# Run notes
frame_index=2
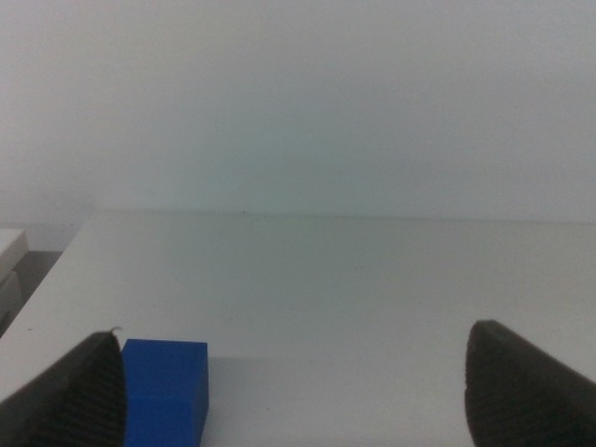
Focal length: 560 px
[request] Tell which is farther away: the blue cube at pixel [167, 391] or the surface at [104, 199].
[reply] The surface at [104, 199].
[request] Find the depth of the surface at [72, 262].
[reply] 0.528 metres.
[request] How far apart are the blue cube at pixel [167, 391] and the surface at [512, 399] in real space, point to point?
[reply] 0.240 metres.
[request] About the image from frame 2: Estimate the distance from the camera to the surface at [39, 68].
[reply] 0.565 metres.
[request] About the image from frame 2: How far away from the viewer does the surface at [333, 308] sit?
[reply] 0.477 metres.
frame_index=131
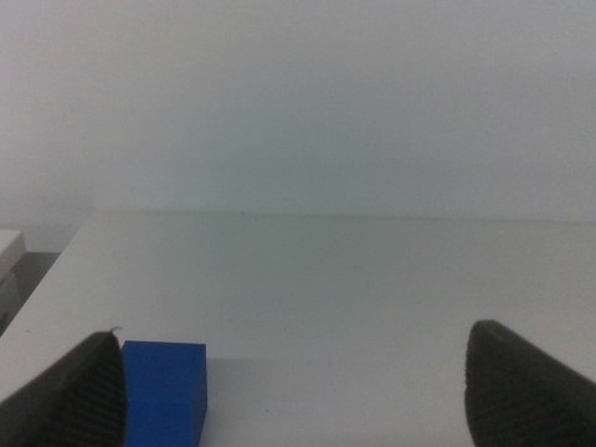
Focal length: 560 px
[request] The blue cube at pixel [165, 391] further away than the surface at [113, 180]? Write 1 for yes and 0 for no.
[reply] 0
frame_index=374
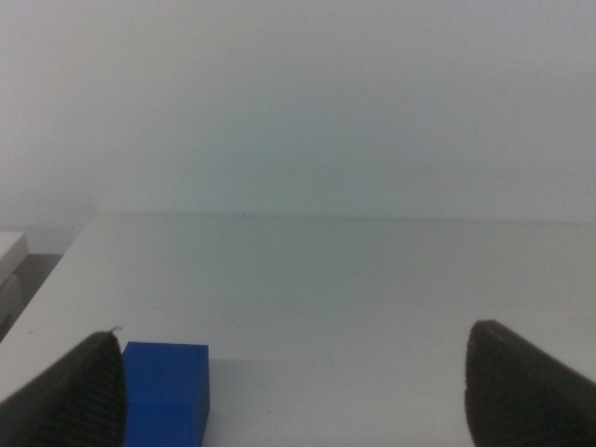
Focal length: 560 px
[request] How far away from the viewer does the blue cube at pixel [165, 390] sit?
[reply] 0.308 metres.
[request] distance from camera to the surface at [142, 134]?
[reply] 0.596 metres.
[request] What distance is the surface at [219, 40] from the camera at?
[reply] 0.555 metres.
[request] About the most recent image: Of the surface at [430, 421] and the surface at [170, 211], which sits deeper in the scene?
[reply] The surface at [170, 211].
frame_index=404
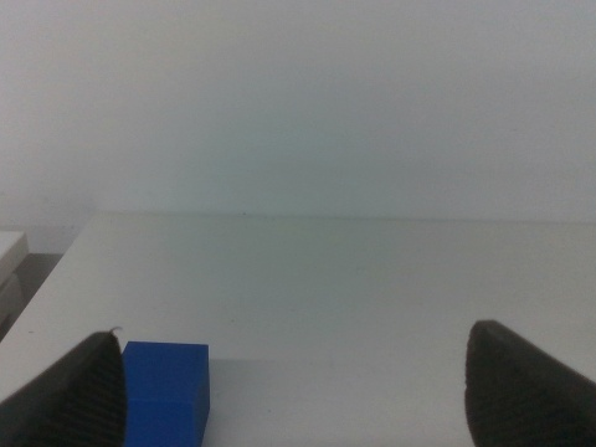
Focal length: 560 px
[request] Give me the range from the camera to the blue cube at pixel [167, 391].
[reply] 0.307 metres.
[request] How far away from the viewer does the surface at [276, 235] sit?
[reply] 0.595 metres.
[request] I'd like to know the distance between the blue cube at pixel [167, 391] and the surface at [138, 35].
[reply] 0.382 metres.
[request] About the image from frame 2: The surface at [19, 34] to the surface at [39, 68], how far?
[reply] 0.036 metres.
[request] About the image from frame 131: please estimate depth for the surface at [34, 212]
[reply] 0.635 metres.
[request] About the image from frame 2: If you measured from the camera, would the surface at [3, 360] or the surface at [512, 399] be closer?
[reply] The surface at [512, 399].
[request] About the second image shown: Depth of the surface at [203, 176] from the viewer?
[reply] 0.617 metres.
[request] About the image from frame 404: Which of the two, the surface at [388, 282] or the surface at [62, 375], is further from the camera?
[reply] The surface at [388, 282].
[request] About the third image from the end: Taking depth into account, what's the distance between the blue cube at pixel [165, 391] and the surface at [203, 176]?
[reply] 0.345 metres.
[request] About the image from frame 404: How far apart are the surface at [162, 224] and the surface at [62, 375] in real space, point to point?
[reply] 0.529 metres.
